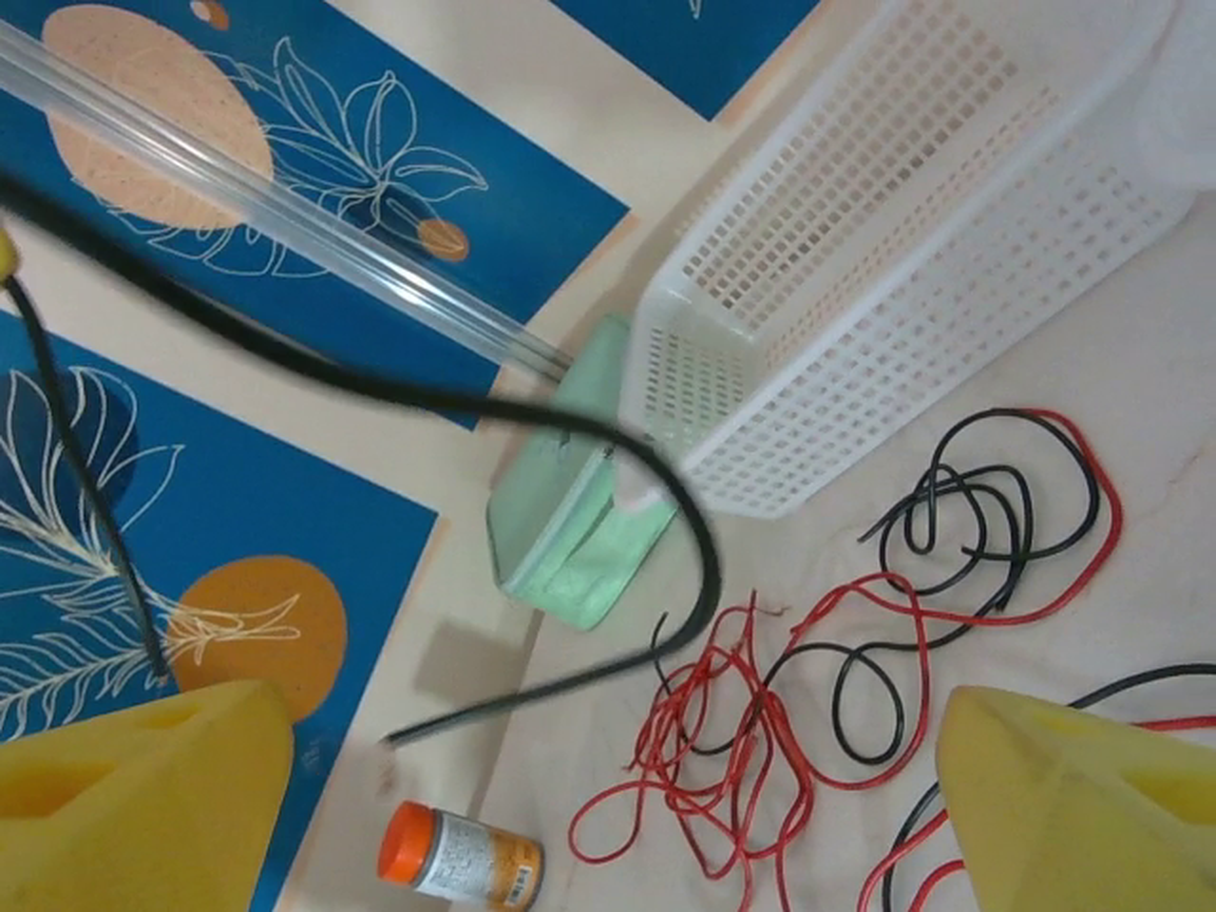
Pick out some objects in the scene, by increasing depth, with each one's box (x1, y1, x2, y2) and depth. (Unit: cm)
- black wire: [882, 663, 1216, 912]; 24.6 cm
- black wire: [762, 408, 1100, 766]; 38.6 cm
- red wire: [568, 408, 1123, 912]; 39.0 cm
- white plastic basket: [621, 0, 1193, 517]; 48.2 cm
- orange-capped bottle: [378, 802, 543, 912]; 50.6 cm
- mint green container: [486, 317, 674, 629]; 59.9 cm
- clear plastic tube: [0, 21, 570, 382]; 72.9 cm

